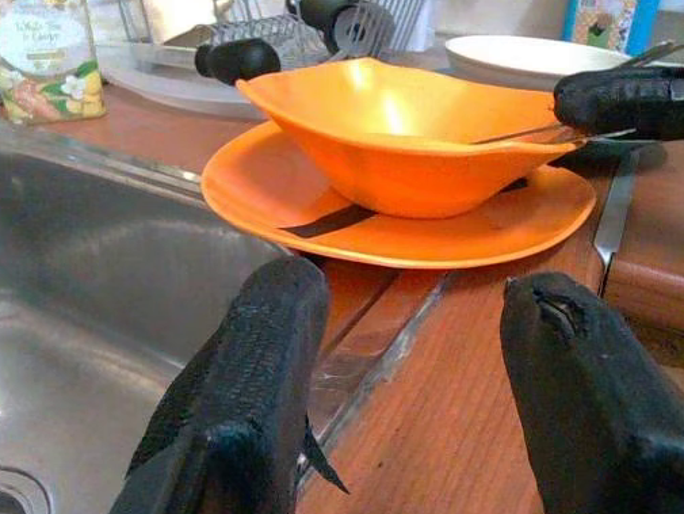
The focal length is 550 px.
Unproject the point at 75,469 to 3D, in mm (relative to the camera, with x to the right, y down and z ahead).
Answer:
(-174, 139, 365)

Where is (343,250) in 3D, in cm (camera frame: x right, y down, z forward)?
(0.1, -0.3, 23.0)

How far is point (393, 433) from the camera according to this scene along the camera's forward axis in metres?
0.19

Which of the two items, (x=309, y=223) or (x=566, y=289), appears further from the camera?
(x=309, y=223)

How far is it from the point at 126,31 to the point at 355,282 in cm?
50.2

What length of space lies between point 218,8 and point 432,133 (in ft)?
1.05

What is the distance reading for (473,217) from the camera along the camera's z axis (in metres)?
0.30

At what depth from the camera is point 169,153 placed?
41.1 centimetres

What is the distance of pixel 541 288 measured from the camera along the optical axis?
0.290ft

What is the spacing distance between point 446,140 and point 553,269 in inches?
5.01

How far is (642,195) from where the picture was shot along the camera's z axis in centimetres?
36.8

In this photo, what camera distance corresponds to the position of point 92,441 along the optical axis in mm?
383

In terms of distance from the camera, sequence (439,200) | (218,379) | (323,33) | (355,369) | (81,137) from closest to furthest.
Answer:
(218,379) < (355,369) < (439,200) < (81,137) < (323,33)

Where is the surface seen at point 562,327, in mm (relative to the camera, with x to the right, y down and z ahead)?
(32, 10, 78)

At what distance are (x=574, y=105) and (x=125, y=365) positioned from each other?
358 mm

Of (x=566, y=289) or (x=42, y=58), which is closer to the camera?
(x=566, y=289)

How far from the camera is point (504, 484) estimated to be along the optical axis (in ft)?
0.56

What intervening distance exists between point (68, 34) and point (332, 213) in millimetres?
295

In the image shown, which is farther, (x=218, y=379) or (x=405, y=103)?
(x=405, y=103)

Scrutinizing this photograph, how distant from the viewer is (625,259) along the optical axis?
0.981 feet

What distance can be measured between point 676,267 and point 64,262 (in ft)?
1.36

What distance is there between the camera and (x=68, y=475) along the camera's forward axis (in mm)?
363

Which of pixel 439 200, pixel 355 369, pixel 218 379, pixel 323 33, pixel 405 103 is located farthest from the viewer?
pixel 323 33
